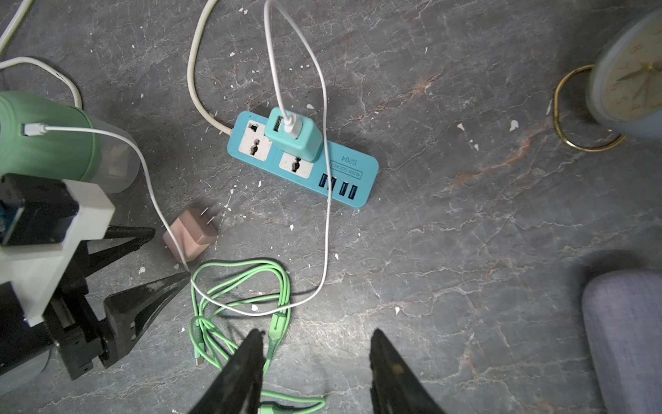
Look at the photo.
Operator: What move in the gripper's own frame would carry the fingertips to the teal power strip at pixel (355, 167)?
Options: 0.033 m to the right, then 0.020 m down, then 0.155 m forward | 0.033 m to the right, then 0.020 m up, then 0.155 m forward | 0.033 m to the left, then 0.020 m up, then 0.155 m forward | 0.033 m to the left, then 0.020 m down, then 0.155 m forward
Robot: 0.033 m to the right, then 0.020 m up, then 0.155 m forward
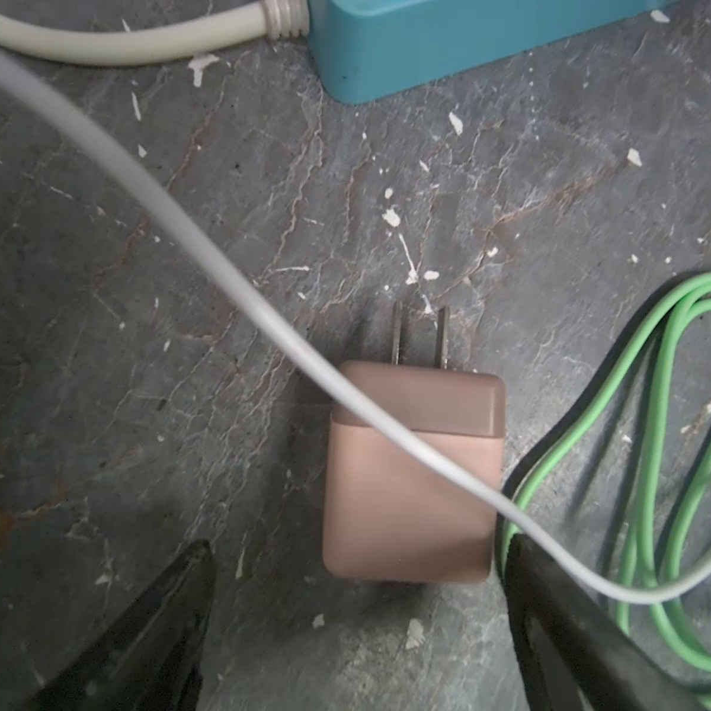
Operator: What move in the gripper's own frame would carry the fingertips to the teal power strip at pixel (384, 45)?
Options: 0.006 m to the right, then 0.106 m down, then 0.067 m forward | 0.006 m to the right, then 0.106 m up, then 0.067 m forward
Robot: 0.006 m to the right, then 0.106 m up, then 0.067 m forward
